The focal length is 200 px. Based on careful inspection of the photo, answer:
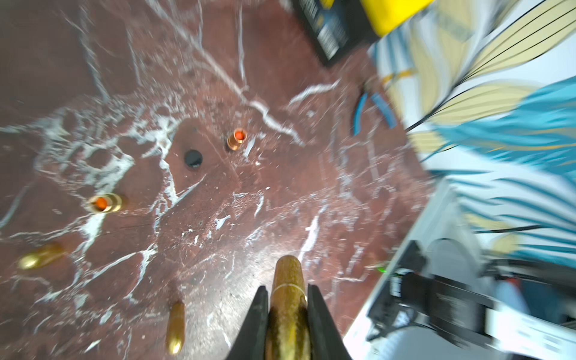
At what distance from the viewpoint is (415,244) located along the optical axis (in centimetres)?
47.5

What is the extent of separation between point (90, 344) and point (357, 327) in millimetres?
405

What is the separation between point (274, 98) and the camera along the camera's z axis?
1.124 ft

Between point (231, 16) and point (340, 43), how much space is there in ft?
0.588

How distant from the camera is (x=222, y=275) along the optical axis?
0.949ft

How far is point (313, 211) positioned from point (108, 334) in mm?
308

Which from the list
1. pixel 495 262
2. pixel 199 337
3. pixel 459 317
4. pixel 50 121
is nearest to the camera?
pixel 50 121

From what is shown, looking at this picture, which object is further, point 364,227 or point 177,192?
point 364,227

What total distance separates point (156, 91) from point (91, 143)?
0.095 meters

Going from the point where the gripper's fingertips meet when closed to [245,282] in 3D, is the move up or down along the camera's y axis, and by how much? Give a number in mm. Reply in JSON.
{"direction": "down", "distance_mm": 95}

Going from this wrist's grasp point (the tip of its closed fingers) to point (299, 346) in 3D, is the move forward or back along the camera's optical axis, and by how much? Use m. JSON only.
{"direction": "back", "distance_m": 0.021}

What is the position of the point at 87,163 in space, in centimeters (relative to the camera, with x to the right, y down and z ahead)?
(-23.1, -1.7, 23.2)

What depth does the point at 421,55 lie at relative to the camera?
44.3cm

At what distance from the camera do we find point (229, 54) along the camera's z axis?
1.028 feet

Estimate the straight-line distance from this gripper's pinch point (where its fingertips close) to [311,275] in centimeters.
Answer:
28.3

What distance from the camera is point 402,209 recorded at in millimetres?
473

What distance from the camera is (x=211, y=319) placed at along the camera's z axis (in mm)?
279

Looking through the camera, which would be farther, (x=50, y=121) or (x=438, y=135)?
(x=438, y=135)

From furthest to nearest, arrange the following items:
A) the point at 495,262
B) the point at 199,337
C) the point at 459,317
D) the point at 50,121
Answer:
the point at 495,262 → the point at 459,317 → the point at 199,337 → the point at 50,121

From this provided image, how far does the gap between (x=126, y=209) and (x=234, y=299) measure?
18.3cm

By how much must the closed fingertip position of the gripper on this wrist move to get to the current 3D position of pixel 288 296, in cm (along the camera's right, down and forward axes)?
(0.0, 0.4, 0.5)

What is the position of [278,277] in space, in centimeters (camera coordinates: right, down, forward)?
(-0.5, 5.4, 11.7)

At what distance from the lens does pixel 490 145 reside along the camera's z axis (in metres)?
0.448

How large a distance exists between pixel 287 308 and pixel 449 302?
0.374 metres

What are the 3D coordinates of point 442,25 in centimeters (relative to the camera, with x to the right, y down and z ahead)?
(29.9, -27.9, 39.0)

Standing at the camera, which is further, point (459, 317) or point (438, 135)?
point (438, 135)

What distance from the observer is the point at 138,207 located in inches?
9.87
